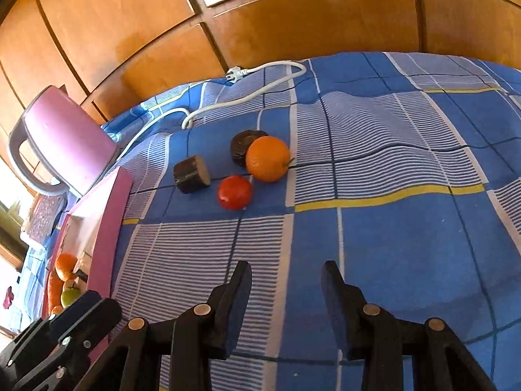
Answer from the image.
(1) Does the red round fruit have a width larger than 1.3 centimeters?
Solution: yes
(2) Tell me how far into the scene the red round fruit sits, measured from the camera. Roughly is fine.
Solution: 17 centimeters
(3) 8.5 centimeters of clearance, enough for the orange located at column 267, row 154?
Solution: yes
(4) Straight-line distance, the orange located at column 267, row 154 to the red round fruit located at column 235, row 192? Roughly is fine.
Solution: 4 centimeters
